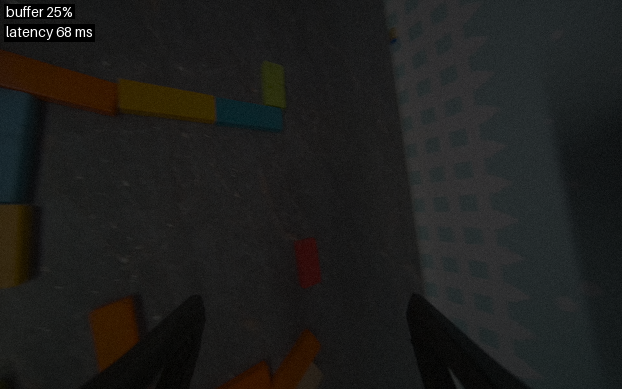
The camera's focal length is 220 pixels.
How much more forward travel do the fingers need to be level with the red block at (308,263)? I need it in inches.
6.9
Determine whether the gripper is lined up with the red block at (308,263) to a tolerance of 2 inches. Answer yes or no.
No.
